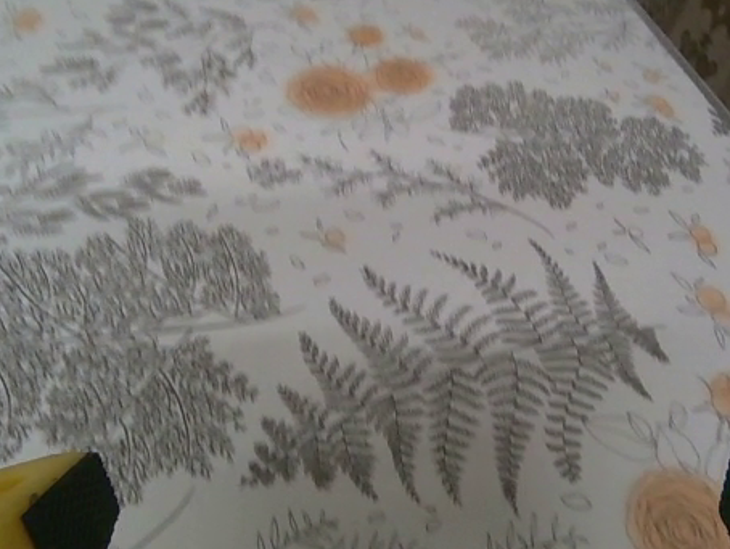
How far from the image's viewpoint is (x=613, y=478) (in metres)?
0.202

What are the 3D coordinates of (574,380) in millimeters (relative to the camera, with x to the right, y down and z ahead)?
(75, 38, 222)

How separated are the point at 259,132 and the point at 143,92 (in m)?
0.060

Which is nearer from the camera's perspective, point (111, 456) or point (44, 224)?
point (111, 456)

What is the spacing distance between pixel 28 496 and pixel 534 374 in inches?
6.90

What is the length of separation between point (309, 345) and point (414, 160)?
0.351ft

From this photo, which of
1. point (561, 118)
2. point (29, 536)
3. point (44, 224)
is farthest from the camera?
point (561, 118)

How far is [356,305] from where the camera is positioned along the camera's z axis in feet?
0.769

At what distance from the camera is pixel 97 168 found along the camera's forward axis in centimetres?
26.4

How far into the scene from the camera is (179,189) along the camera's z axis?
0.261 meters

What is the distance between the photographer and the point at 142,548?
0.592ft

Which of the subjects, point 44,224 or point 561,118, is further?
point 561,118

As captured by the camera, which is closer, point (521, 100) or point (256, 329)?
point (256, 329)

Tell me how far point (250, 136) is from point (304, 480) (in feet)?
0.515

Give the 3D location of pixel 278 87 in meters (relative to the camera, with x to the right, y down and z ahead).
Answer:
(-0.042, -0.091, 0.307)

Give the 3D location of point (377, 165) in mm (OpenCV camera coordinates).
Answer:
(6, -49, 280)

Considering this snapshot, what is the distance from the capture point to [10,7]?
32.6cm

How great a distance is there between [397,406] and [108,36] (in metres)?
0.241

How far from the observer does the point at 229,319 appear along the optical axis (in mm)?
226

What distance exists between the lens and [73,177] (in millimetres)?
260

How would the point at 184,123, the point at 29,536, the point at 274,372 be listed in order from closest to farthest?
the point at 29,536, the point at 274,372, the point at 184,123

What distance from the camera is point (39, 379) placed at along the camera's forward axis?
207 mm

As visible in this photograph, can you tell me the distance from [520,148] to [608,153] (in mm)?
46
